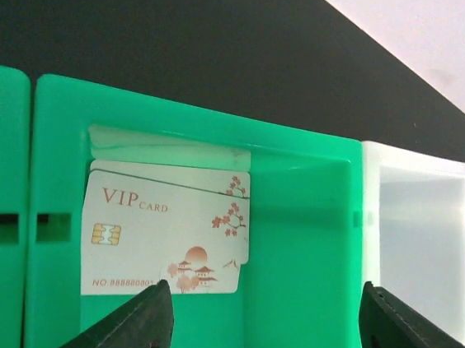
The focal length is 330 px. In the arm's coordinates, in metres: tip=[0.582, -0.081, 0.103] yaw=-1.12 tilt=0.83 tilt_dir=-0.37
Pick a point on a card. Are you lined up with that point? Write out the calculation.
Card: at (149, 231)
Going straight down, the gripper lands at: (163, 267)
Error right in the picture ≈ -0.009 m
Error up in the picture ≈ 0.019 m
Picture right, in the arm's axes = (cos(yaw), sin(yaw)) = (cos(-1.12), sin(-1.12)) = (0.436, -0.900)
Picture up, in the arm's axes = (-sin(yaw), cos(yaw)) = (0.900, 0.436)
Move = error right * picture right + error up * picture up = -0.009 * (0.436, -0.900) + 0.019 * (0.900, 0.436) = (0.013, 0.016) m
Target = tip + move = (0.582, -0.081) + (0.013, 0.016) = (0.595, -0.065) m
Distance to move = sqrt(0.013^2 + 0.016^2) = 0.021 m
Lined up (within 0.02 m)? 0.021 >= 0.02, so no
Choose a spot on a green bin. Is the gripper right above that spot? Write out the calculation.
Green bin: at (286, 330)
Going straight down, the gripper lands at: (163, 267)
Error right in the picture ≈ 0.051 m
Error up in the picture ≈ -0.032 m
Picture right, in the arm's axes = (cos(yaw), sin(yaw)) = (cos(-1.12), sin(-1.12)) = (0.436, -0.900)
Picture up, in the arm's axes = (-sin(yaw), cos(yaw)) = (0.900, 0.436)
Move = error right * picture right + error up * picture up = 0.051 * (0.436, -0.900) + (-0.032) * (0.900, 0.436) = (-0.007, -0.060) m
Target = tip + move = (0.582, -0.081) + (-0.007, -0.060) = (0.575, -0.141) m
Distance to move = sqrt((-0.007)^2 + (-0.060)^2) = 0.060 m
Lined up (within 0.02 m)? 0.060 >= 0.02, so no
